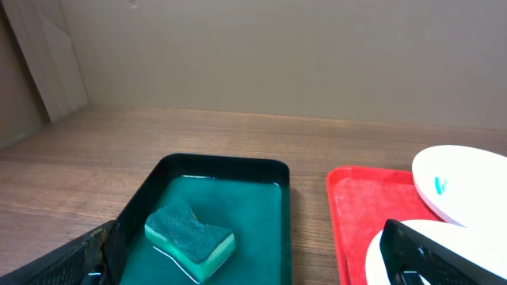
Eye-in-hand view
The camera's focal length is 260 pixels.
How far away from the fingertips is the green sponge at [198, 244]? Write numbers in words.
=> Seven inches
